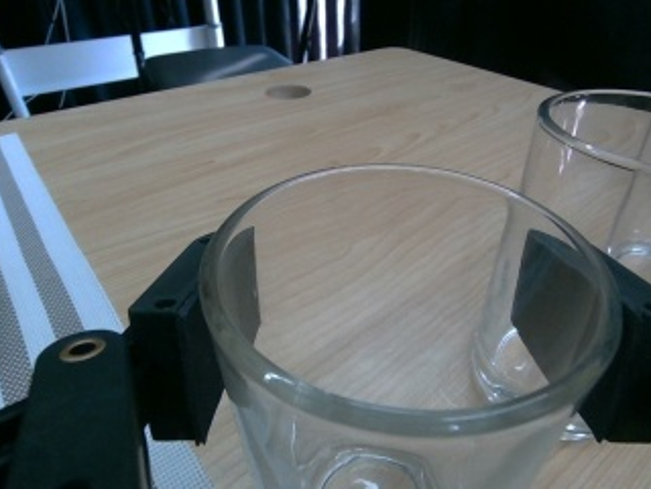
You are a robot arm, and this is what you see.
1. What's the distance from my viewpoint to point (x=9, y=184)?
about 31.3 centimeters
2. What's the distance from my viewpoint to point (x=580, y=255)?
about 8.0 centimeters
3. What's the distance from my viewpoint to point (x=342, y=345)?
about 14.1 centimeters
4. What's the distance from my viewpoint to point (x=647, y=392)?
about 7.0 centimeters
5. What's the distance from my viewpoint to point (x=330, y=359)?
about 14.2 centimeters
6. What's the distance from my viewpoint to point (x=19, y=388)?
about 17.9 centimeters
